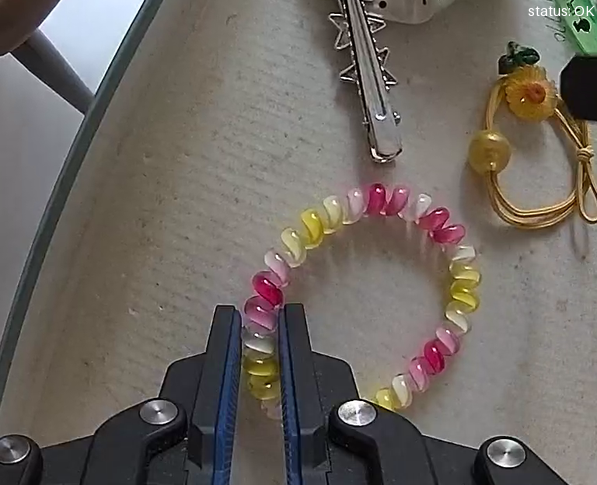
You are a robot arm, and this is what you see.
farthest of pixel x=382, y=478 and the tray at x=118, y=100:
The tray at x=118, y=100.
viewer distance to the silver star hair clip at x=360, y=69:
13.4 cm.
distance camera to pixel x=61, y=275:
11.2 cm.
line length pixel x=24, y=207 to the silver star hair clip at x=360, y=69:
72.6 cm.
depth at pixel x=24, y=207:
69.2 cm.
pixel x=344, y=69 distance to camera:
14.0 cm.
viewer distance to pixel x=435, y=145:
14.3 cm.
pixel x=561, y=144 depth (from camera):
14.7 cm.
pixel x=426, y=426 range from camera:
14.0 cm.
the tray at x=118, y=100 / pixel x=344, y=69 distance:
6.9 cm.
